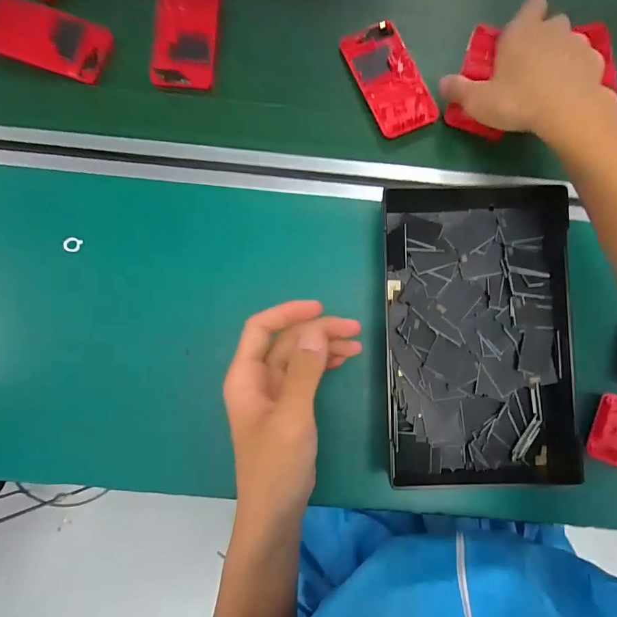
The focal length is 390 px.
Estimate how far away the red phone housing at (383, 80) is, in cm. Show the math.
Edge pixels: (363, 29), (414, 130)
Actual span ≈ 11.6 cm
Apparent span = √((414 − 363)² + (130 − 29)²) = 113 px
Distance from the camera = focal length × actual span / apparent span = 390 × 11.6 / 113 = 40.0 cm
